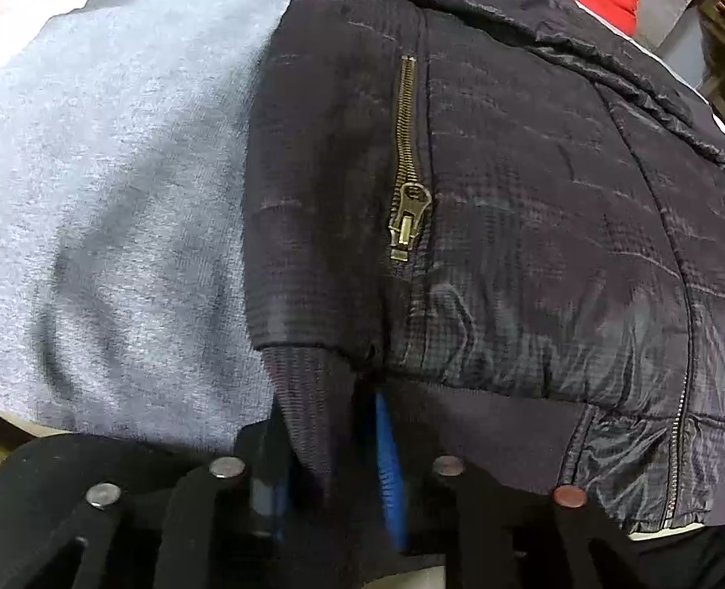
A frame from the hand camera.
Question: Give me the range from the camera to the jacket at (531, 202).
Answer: 167 mm

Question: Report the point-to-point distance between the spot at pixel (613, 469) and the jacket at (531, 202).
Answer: 129 mm

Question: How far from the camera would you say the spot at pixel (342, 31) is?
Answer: 184 mm

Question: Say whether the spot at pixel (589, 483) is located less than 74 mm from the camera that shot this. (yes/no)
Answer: no

